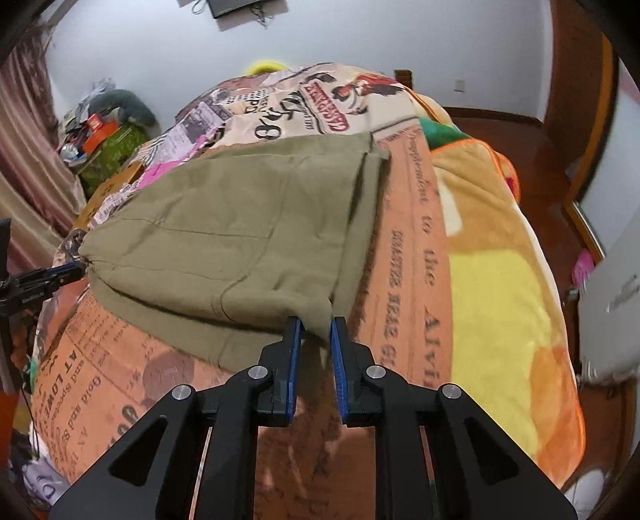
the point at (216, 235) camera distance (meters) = 0.19
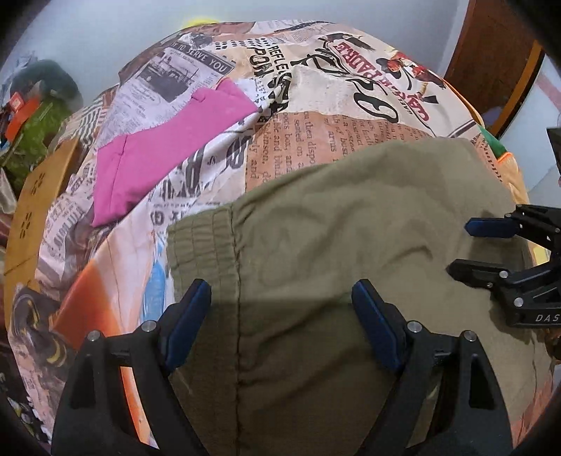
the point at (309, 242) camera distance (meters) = 0.12
